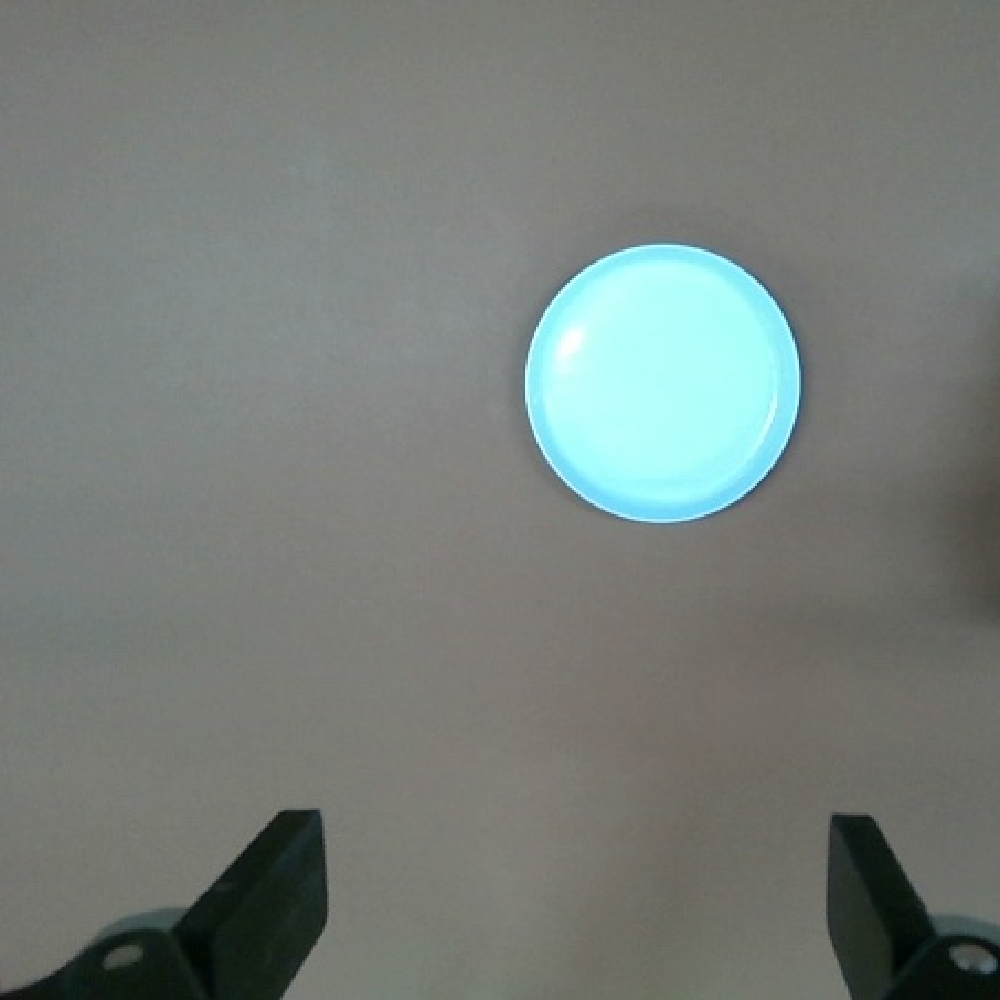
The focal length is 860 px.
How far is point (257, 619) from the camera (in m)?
0.63
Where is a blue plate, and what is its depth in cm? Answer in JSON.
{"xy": [663, 358], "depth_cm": 58.5}
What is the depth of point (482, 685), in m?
0.64
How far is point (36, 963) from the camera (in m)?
0.69
